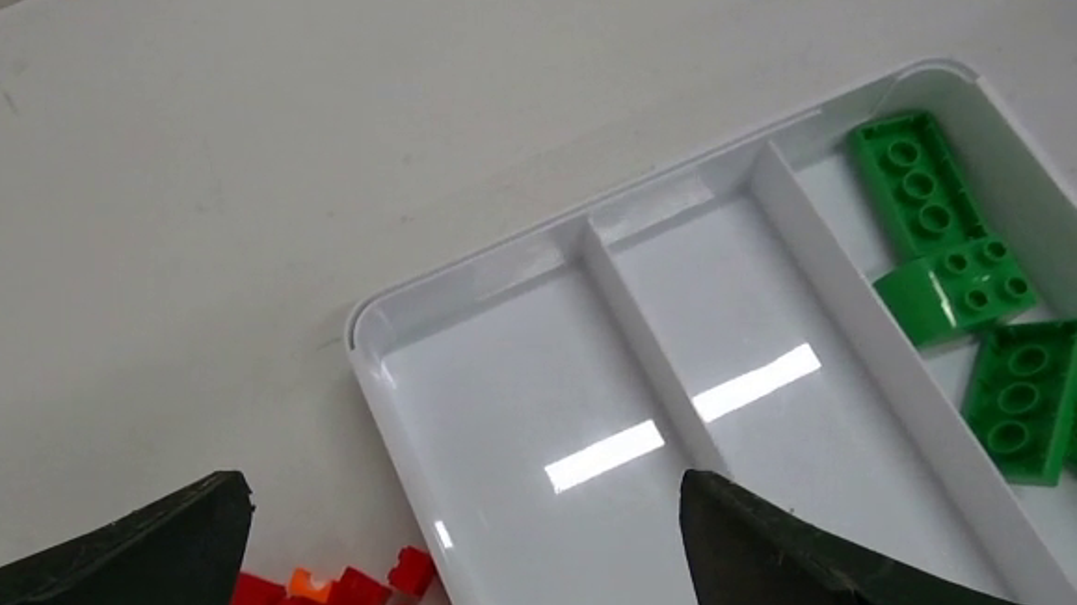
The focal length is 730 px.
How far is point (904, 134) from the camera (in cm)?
31.0
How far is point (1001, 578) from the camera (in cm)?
26.2
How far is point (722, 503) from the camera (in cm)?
12.4
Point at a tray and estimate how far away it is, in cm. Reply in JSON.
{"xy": [694, 321], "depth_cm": 30.1}
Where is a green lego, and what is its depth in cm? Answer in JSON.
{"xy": [1022, 401], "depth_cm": 26.5}
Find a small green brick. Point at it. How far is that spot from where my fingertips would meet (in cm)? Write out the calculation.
Where the fingertips would meet: at (458, 486), depth ≈ 14.9 cm
Small green brick: at (910, 172), depth ≈ 30.0 cm
Forward = object depth - fingertip depth = 30.0 - 14.9 = 15.1 cm
Right of the fingertips ≈ 18.2 cm
Down from the fingertips ≈ -11.4 cm
Distance = √(forward² + right² + down²) = √(15.1² + 18.2² + (-11.4)²) = 26.3 cm
